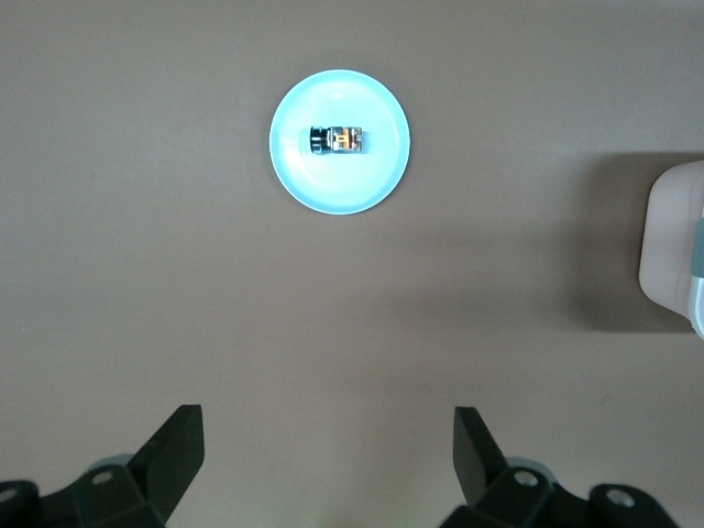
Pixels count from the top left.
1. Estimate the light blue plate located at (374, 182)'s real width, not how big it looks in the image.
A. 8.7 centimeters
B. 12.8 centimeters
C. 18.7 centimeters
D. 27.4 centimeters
C. 18.7 centimeters
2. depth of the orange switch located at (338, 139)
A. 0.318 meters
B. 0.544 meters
B. 0.544 meters
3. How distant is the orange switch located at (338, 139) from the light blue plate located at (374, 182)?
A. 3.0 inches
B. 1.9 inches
A. 3.0 inches
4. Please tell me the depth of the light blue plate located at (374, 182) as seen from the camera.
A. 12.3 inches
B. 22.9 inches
B. 22.9 inches
